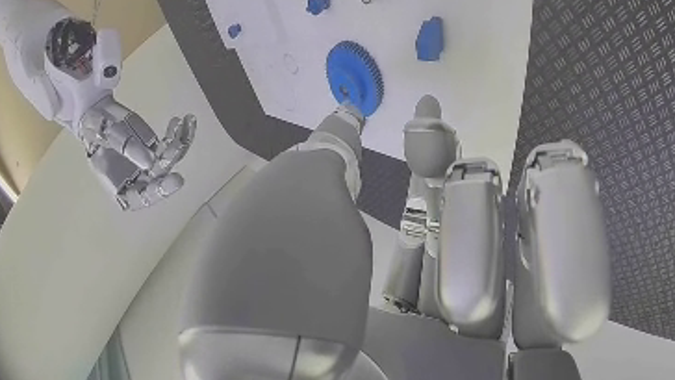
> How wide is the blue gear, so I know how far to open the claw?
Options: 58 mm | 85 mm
58 mm
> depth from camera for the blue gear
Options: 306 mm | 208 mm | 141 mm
208 mm
